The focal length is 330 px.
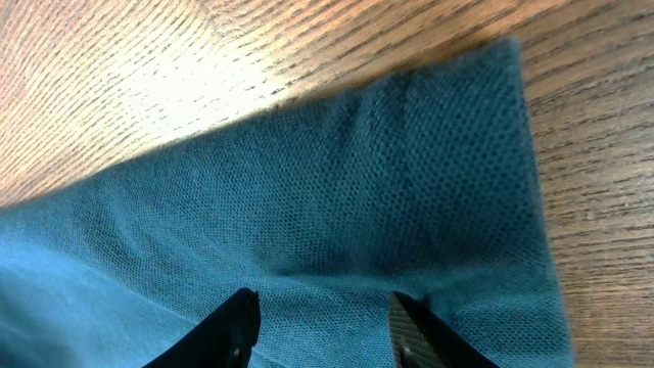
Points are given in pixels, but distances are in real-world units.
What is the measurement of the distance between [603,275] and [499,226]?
2.8 centimetres

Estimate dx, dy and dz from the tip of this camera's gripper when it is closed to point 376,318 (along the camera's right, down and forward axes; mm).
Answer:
(17, 9, 11)

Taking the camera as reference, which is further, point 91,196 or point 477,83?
point 91,196

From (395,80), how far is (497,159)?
0.028 metres

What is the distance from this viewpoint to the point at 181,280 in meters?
0.133

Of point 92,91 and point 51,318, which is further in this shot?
point 51,318

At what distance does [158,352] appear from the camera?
0.590ft

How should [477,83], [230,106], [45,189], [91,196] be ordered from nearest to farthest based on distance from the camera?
[477,83] < [230,106] < [91,196] < [45,189]

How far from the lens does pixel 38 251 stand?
0.170 meters

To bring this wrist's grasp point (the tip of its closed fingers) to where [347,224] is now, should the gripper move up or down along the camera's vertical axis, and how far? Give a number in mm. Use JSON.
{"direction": "up", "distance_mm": 24}

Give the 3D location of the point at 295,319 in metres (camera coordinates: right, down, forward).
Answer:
(-0.010, 0.049, 0.119)

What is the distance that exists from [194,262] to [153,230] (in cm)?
2.0

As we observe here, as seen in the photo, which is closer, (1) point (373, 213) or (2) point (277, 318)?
(1) point (373, 213)

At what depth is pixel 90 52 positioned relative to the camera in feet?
0.364

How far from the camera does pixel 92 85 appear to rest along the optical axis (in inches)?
4.62

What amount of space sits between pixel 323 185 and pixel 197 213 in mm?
50

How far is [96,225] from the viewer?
0.459 feet

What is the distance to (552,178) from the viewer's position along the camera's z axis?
0.240ft

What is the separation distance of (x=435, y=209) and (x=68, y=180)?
0.161 meters

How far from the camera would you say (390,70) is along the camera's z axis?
77 mm

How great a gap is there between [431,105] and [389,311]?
0.063m

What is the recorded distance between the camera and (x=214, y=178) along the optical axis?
106 millimetres

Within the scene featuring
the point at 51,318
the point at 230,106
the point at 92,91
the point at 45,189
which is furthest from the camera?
the point at 51,318

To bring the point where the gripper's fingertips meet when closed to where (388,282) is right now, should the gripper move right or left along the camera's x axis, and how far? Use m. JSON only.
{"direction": "right", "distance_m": 0.019}

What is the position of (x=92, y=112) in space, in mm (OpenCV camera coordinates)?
(-87, -26, 124)

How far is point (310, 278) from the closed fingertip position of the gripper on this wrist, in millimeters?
12

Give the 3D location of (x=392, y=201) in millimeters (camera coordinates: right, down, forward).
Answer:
(17, 5, 82)
